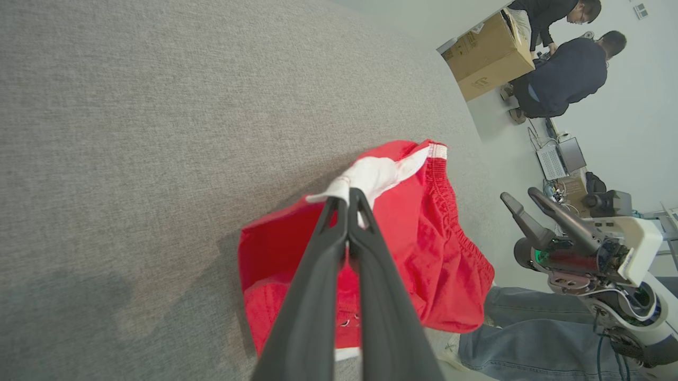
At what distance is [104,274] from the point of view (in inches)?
4.81

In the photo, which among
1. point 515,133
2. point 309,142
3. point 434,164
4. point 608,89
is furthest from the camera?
point 608,89

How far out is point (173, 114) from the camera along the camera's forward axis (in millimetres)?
163

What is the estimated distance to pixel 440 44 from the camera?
1.048m

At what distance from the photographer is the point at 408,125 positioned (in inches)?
13.95

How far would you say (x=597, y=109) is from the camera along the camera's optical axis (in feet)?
8.607

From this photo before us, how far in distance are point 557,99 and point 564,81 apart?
133 mm

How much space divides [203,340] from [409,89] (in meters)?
0.386

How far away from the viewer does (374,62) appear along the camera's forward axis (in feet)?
1.147

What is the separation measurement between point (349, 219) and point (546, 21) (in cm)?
308.9

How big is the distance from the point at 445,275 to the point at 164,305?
0.233m

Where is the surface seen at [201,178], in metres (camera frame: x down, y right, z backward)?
(-0.003, -0.087, -0.163)

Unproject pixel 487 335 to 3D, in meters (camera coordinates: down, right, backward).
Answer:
(0.435, 0.424, -0.712)

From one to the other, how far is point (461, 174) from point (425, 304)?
270mm

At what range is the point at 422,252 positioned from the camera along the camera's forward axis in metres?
0.256

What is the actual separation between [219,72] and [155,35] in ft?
0.148

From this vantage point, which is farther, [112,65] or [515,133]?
[515,133]

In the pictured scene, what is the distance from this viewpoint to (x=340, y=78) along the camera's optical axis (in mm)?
287

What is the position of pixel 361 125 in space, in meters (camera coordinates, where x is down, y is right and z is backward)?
(-0.064, 0.026, -0.284)

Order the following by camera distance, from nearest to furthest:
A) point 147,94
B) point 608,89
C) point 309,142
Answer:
point 147,94, point 309,142, point 608,89

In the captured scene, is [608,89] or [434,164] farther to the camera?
[608,89]

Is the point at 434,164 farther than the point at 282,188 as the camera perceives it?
Yes

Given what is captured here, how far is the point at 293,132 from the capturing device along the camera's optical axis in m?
0.219
